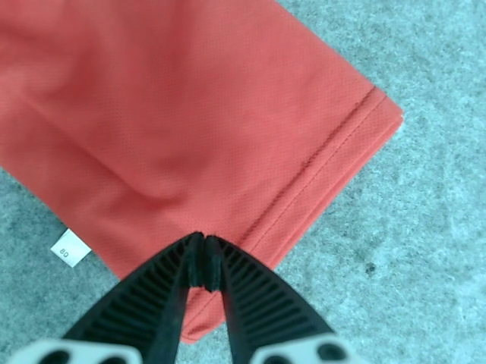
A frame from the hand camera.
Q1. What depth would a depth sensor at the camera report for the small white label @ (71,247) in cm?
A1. 17.1 cm

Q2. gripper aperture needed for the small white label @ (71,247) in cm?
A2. 1.5 cm

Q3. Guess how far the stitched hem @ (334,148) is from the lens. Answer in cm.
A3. 16.8 cm

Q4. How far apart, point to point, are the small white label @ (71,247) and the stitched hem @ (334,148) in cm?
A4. 13.8 cm

